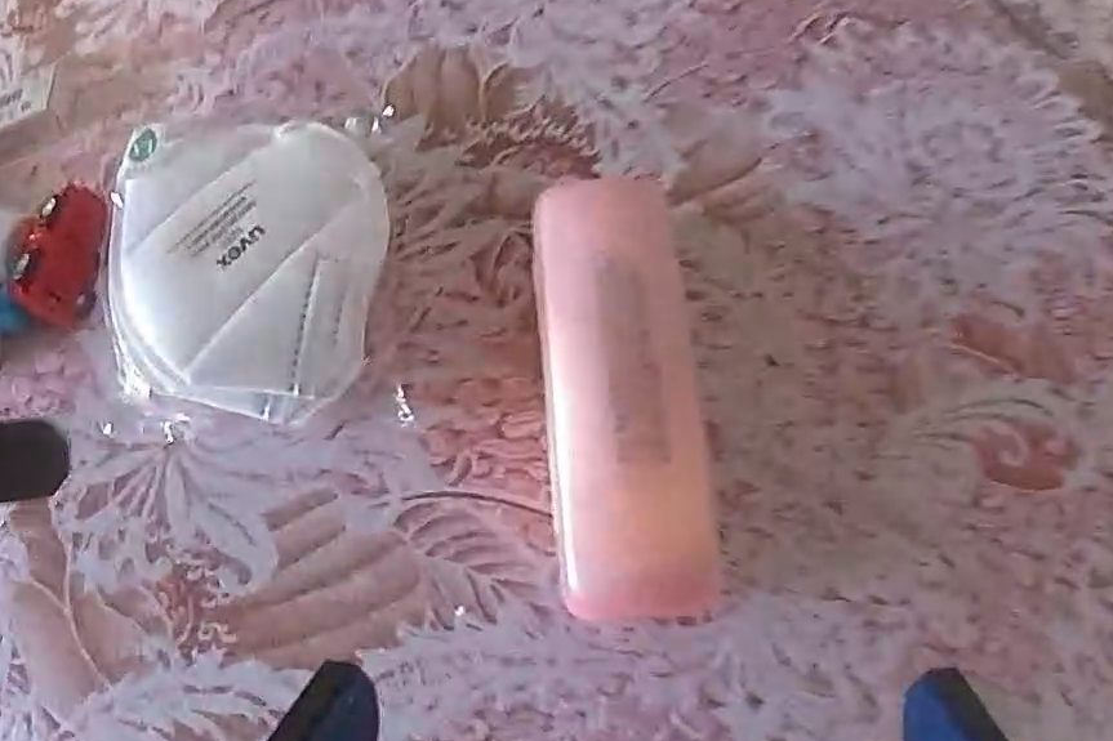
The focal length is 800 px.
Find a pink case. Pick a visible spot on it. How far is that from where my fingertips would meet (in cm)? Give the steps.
Where the fingertips would meet: at (643, 692), depth ≈ 12.9 cm
Pink case: at (624, 401), depth ≈ 22.2 cm
Ahead = object depth − fingertip depth = 22.2 − 12.9 = 9.3 cm
Right of the fingertips ≈ -0.5 cm
Down from the fingertips ≈ -5.7 cm
Straight-line distance = √(ahead² + right² + down²) = √(9.3² + (-0.5)² + (-5.7)²) = 10.9 cm
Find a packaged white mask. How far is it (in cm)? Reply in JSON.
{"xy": [250, 272], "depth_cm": 22.0}
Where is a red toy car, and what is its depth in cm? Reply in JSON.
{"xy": [57, 253], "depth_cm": 21.8}
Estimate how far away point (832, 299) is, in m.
0.276
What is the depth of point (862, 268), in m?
0.281
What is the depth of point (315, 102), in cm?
27.3
